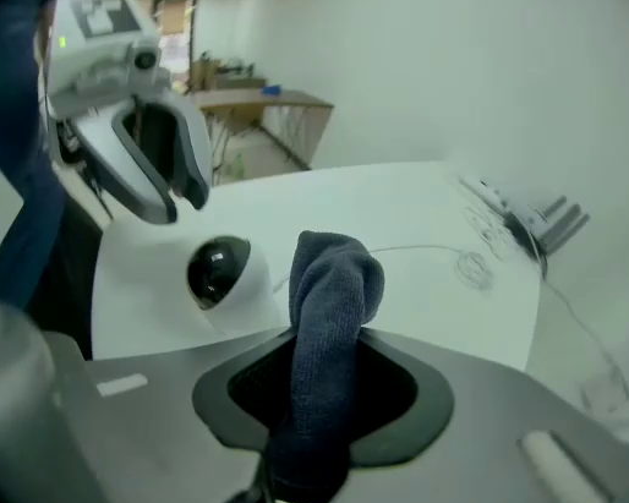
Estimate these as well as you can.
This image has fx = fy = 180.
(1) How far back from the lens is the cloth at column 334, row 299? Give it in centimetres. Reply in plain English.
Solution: From where the picture was taken, the cloth at column 334, row 299 is about 9.7 centimetres away.
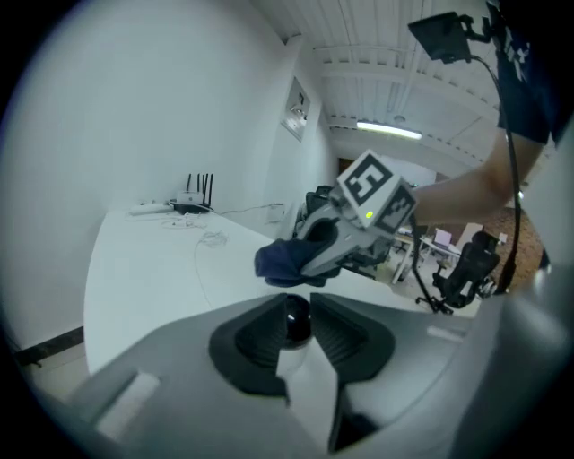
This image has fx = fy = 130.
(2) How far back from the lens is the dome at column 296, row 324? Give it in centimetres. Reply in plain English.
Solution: From where the picture was taken, the dome at column 296, row 324 is about 11.3 centimetres away.
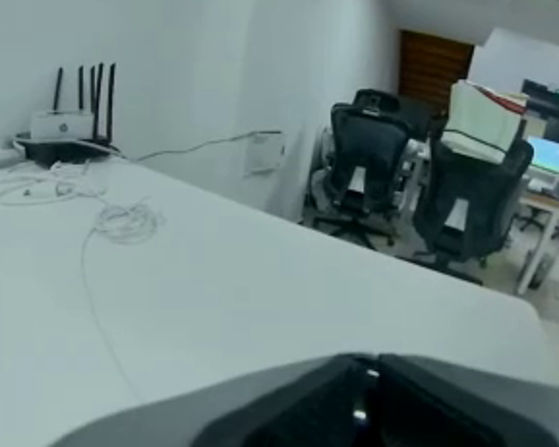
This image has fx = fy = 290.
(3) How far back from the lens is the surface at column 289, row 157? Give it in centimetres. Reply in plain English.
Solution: From where the picture was taken, the surface at column 289, row 157 is about 167.1 centimetres away.
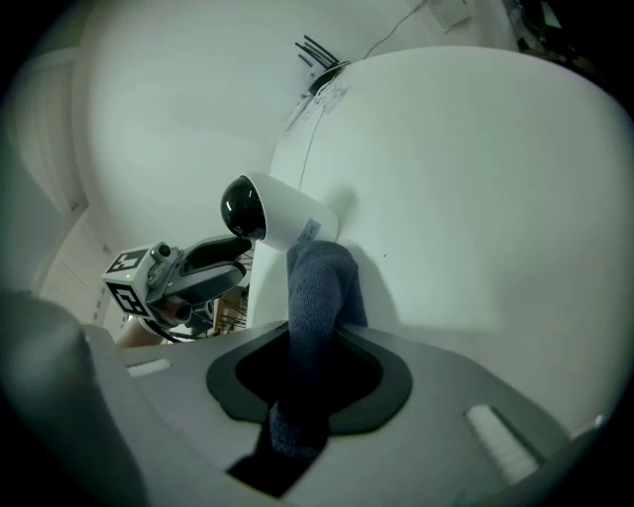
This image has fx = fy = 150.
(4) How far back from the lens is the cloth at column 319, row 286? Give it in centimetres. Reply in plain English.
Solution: From where the picture was taken, the cloth at column 319, row 286 is about 9.9 centimetres away.
